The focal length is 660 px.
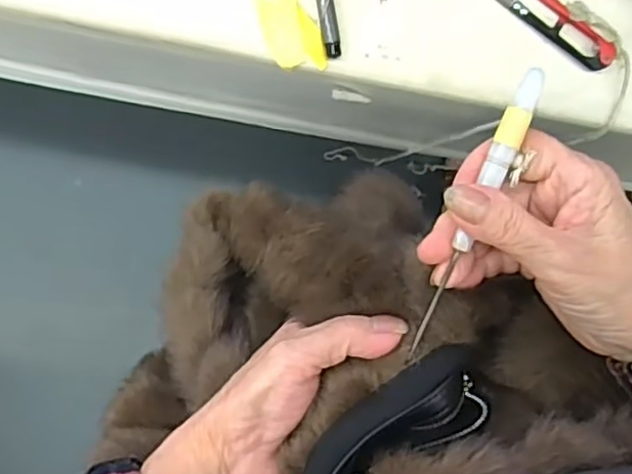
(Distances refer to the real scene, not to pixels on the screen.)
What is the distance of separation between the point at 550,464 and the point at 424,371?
6.4 cm

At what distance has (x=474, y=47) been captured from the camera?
1.315 feet

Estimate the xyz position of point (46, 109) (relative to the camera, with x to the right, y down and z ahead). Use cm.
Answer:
(-47.3, -22.6, 118.9)

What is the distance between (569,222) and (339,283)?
0.347 ft

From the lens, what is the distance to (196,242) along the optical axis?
1.334ft

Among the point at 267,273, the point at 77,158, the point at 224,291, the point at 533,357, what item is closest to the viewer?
the point at 533,357

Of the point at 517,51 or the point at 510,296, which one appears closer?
the point at 510,296

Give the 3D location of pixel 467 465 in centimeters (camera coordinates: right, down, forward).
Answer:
(6.0, 9.1, 26.3)

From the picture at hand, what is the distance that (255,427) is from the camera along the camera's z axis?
0.293m

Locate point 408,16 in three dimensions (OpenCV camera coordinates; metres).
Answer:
(0.057, -0.135, 0.402)

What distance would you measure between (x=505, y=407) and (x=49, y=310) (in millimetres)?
1190

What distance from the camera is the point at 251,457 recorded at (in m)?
0.296

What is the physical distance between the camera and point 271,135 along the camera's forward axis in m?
1.236

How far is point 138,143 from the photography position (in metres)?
1.228

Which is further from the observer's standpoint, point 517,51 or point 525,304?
point 517,51

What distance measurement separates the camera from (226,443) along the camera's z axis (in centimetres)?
29.1

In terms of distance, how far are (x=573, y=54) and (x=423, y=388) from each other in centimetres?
23.7

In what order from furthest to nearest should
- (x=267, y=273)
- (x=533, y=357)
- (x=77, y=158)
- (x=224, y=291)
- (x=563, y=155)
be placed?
1. (x=77, y=158)
2. (x=224, y=291)
3. (x=267, y=273)
4. (x=533, y=357)
5. (x=563, y=155)

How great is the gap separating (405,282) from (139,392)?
171mm

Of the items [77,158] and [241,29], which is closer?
[241,29]

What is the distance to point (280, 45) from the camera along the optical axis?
0.400 meters

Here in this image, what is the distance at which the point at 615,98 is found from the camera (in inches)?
15.84

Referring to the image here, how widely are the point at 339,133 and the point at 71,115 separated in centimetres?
76.5
